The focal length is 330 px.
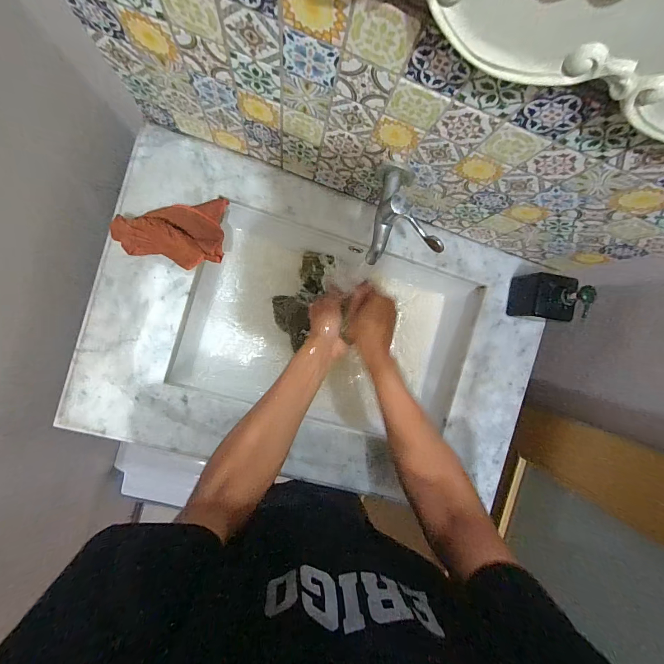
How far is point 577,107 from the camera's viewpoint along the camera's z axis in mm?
246

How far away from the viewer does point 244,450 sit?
15.17 inches

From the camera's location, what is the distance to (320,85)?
30.5cm

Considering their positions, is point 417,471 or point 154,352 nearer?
point 417,471

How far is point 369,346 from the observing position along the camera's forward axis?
493 mm

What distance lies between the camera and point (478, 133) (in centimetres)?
30.3

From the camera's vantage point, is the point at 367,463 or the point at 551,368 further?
the point at 551,368

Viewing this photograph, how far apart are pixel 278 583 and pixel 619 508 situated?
1.711 ft

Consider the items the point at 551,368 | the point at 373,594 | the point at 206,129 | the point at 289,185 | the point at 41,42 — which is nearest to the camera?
the point at 373,594

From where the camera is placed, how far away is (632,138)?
0.853 feet

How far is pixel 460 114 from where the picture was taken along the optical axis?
286 mm

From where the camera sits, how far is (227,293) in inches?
24.65

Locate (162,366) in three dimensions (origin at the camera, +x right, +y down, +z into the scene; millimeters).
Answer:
(-250, 51, 491)

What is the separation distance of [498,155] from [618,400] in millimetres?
471

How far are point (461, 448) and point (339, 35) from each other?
22.14 inches

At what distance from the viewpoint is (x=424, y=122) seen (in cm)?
31.0

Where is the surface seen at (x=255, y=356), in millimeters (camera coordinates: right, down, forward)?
(-147, 48, 644)

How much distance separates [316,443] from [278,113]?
45.0 centimetres

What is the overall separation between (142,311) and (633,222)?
627 mm

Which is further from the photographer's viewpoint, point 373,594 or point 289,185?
point 289,185

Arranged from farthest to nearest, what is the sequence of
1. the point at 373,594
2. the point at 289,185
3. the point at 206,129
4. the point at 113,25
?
the point at 289,185
the point at 206,129
the point at 113,25
the point at 373,594

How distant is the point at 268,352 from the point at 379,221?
0.350 m

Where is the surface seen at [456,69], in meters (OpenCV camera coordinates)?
(0.092, -0.193, 0.246)
